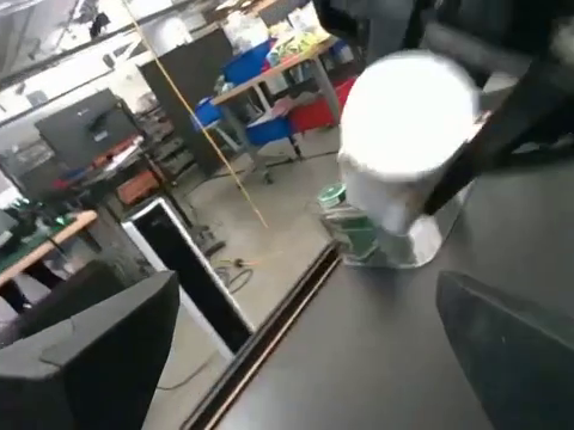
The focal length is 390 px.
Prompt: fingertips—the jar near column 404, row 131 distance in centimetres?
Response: 7.6

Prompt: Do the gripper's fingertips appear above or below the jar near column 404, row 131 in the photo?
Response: below

